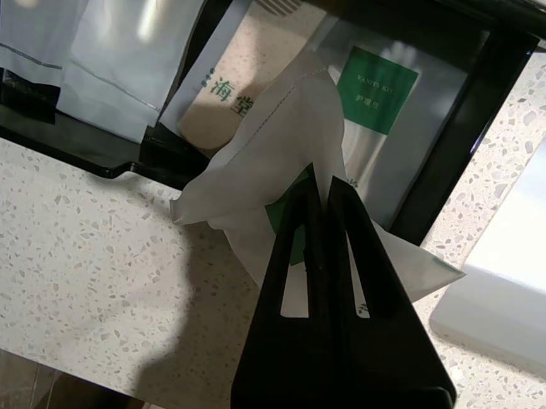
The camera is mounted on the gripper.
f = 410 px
Q: Give the depth of pixel column 183, row 16 relative to the camera. Answer in cm.
A: 17 cm.
Q: Give the pixel coordinates of a small flat white sachet. Answer 'not visible' if you can't see it.
A: column 273, row 150
Q: From the camera's point of view, is pixel column 279, row 170 more than 20 cm away?
A: Nope.
